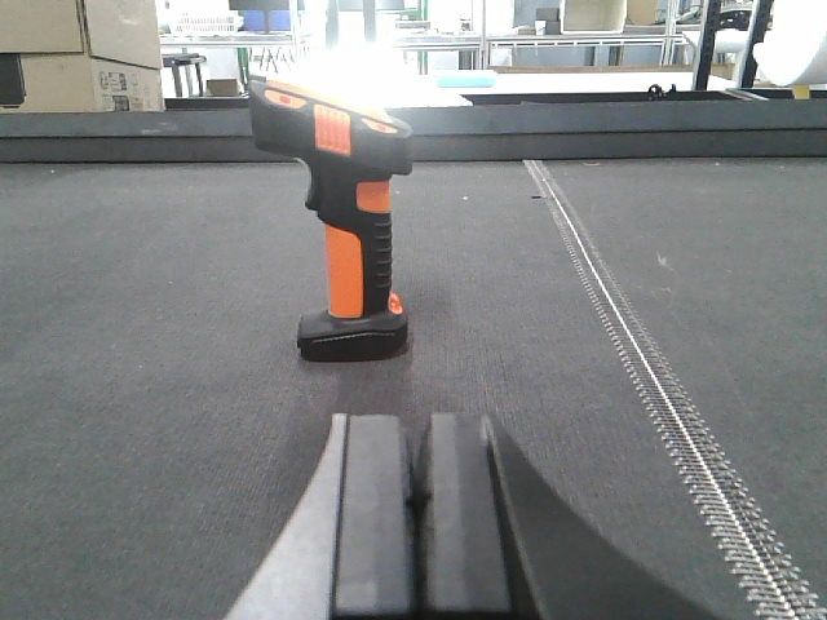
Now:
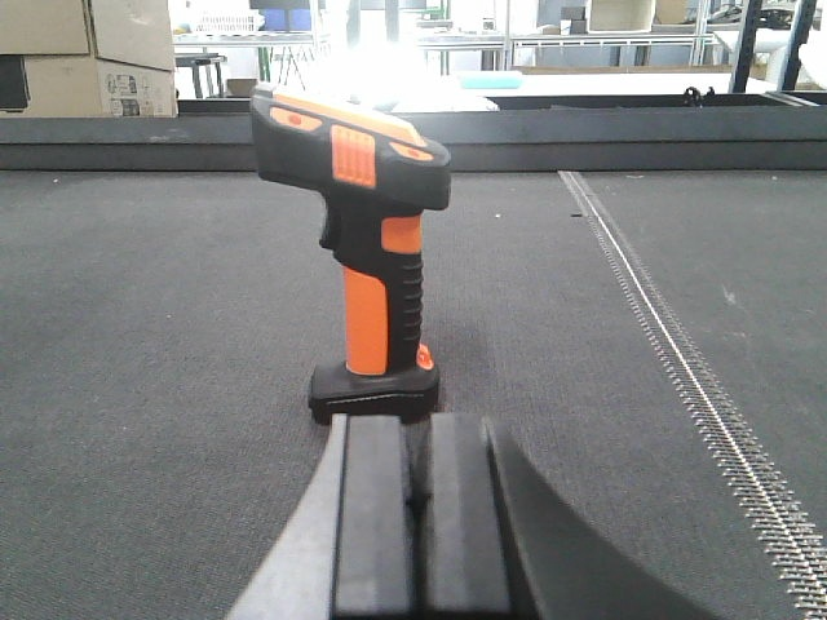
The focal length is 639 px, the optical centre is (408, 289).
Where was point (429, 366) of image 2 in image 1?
[399, 311]
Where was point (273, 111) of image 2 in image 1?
[267, 93]
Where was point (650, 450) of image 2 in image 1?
[580, 373]
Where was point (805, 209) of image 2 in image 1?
[740, 190]
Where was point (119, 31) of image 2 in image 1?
[110, 31]
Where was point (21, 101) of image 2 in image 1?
[17, 97]
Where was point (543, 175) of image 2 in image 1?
[508, 163]
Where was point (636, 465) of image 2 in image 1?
[567, 384]
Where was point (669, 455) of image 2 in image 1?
[595, 376]
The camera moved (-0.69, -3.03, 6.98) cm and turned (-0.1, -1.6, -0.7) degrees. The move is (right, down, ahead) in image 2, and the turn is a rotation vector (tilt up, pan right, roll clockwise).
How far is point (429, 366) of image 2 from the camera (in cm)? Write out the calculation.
In image 1: (399, 311)
Lens distortion: small
Corrected for the turn = (399, 311) rotated by (0.1, 1.6, 0.7) degrees = (417, 310)
Shift in y = 310 - 366 = -56 px
Pixels from centre = 310 - 289 = 21 px
Depth = (focal length * move down - pixels from centre * move ahead) / shift = (639 * (-3.03) - 21 * 6.98) / (-56) = (-1936.17 - 146.58) / (-56) = -2082.75 / (-56) = 37.2 cm
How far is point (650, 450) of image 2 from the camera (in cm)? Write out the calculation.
In image 1: (580, 373)
Lens distortion: small
Corrected for the turn = (580, 373) rotated by (0.1, 1.6, 0.7) degrees = (598, 375)
Shift in y = 375 - 450 = -75 px
Pixels from centre = 375 - 289 = 86 px
Depth = (focal length * move down - pixels from centre * move ahead) / shift = (639 * (-3.03) - 86 * 6.98) / (-75) = (-1936.17 - 600.28) / (-75) = -2536.45 / (-75) = 33.8 cm
